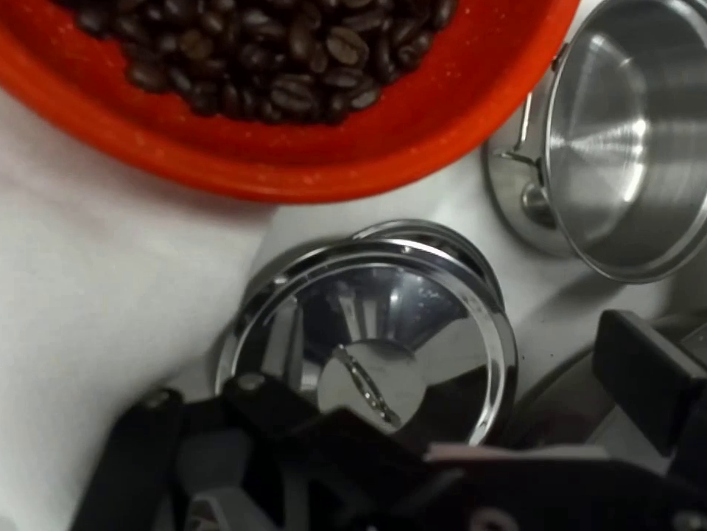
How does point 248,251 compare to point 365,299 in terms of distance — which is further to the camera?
point 365,299

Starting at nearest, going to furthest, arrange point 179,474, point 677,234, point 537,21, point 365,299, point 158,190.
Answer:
point 179,474
point 158,190
point 537,21
point 365,299
point 677,234

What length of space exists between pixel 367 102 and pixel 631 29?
119 millimetres

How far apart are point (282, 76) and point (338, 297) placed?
68mm

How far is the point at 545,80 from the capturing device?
16.9 cm

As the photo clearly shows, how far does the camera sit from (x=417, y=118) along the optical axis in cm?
14.4

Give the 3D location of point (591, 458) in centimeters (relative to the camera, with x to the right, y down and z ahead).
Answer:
(4.3, 3.5, 9.9)

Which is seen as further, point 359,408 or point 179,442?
point 359,408

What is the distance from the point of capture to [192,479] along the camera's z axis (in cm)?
11.1

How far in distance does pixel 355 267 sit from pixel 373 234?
0.064 ft

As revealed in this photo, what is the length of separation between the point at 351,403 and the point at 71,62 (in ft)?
0.41

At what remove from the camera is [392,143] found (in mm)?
134

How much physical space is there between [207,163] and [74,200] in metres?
0.03

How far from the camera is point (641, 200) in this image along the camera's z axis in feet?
0.74

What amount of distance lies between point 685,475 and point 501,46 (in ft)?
0.37

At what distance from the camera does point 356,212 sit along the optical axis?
0.596ft

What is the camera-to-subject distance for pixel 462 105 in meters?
0.14

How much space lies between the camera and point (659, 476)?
0.270 ft

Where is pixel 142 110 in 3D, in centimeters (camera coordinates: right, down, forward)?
(-4.8, -3.5, 12.3)

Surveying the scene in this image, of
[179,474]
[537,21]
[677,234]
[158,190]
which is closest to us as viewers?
[179,474]

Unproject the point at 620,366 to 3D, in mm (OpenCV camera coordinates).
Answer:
(73, 27, 149)

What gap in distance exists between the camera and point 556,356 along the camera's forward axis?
0.23m

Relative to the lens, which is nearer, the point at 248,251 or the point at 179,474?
the point at 179,474
